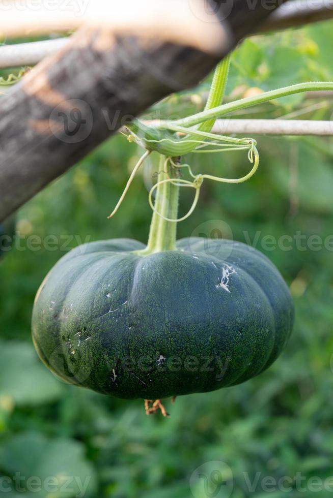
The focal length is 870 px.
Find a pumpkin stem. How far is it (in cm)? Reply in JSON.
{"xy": [164, 210], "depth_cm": 68.7}
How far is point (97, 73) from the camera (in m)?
0.420
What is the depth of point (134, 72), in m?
0.417
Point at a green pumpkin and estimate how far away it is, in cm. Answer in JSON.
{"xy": [161, 317], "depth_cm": 62.3}
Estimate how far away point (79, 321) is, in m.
0.642
